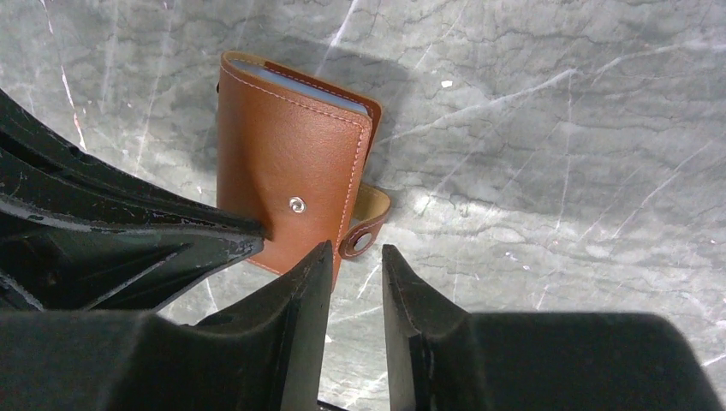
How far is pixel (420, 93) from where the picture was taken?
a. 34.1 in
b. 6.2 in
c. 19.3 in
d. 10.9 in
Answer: b
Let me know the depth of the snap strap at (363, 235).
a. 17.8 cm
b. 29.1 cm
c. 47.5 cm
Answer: a
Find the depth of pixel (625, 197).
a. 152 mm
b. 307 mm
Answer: a
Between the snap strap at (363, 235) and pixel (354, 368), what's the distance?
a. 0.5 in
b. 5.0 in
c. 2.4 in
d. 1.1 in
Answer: b
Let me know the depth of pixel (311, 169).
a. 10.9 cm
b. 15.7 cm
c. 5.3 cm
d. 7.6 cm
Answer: b
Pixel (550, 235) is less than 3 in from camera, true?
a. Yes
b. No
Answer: b
